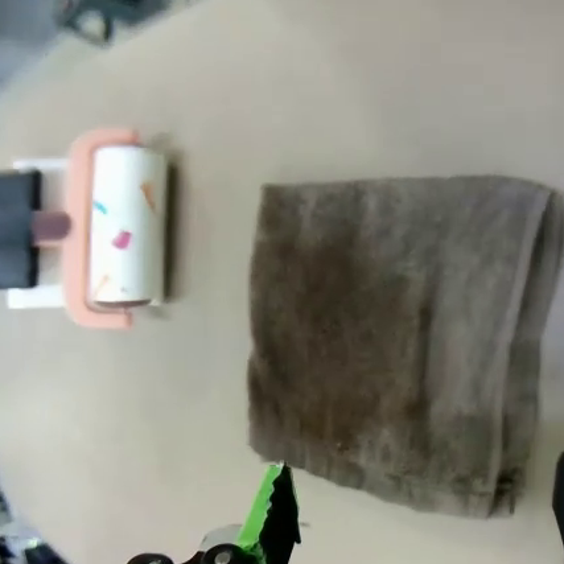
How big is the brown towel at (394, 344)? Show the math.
Physical size: about 15.5 cm
Edges: (372, 494), (419, 178)
Size in pixels = sqrt((419 - 372)^2 + (494 - 178)^2) = 319 px
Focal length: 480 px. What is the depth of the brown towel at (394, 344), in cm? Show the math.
Depth = focal length * physical size / size in pixels = 480 * 15.5 / 319 = 23.3 cm
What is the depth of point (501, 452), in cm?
20.2
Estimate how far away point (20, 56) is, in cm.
208.9
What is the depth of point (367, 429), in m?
0.234
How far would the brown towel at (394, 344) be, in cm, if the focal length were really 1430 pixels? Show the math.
Depth = focal length * physical size / size in pixels = 1430 * 15.5 / 319 = 69.5 cm
